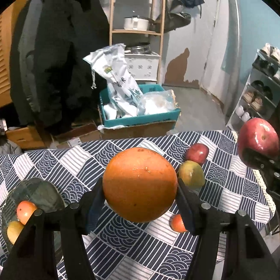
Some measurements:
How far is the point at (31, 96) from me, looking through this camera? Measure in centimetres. ~42.6 cm.
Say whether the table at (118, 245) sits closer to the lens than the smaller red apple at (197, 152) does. Yes.
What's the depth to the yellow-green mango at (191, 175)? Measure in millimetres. ~298 mm.
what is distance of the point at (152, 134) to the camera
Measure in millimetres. ~639 mm.
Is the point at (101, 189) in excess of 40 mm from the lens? Yes.
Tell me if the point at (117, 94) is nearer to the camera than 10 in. No.
